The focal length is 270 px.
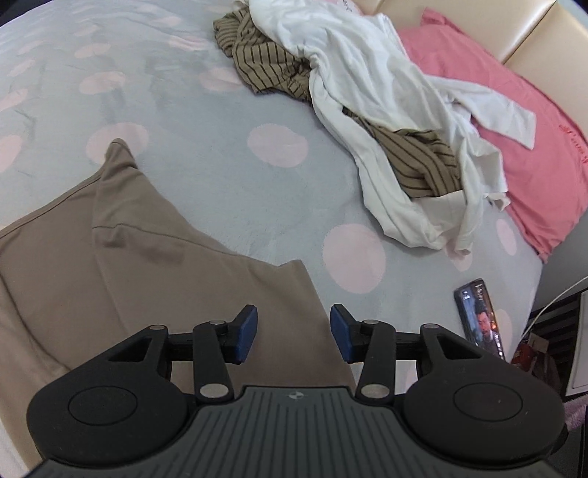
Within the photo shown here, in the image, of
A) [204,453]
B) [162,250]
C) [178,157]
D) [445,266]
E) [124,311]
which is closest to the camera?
[204,453]

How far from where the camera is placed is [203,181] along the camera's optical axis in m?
0.244

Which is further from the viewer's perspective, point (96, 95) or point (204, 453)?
point (96, 95)

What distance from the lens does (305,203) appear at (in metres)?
0.269

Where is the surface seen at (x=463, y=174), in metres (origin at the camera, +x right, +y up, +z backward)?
(0.189, 0.079, -0.262)

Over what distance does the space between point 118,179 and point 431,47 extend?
0.675 m

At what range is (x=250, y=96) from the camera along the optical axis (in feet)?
1.059

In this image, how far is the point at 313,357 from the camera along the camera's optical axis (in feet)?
0.628

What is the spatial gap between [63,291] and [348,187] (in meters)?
0.295

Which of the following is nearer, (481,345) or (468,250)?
(481,345)

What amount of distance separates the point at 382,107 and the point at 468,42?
1.699 feet

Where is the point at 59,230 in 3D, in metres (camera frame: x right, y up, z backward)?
(-0.205, 0.012, -0.172)

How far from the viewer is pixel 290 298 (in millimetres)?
200

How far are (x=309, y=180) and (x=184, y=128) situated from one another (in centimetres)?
15.1

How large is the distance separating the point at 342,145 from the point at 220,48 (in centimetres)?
28.4

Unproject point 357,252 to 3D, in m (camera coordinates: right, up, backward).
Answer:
(0.059, -0.008, -0.262)

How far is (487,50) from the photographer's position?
19.14 inches

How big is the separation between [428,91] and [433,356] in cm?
32.5

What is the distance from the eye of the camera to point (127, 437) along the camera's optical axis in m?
0.037

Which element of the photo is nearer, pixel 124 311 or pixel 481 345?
pixel 124 311

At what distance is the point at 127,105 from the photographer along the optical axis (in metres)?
0.258

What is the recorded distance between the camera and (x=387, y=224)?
0.265m

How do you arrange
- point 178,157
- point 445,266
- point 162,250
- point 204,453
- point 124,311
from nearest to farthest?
1. point 204,453
2. point 124,311
3. point 162,250
4. point 178,157
5. point 445,266
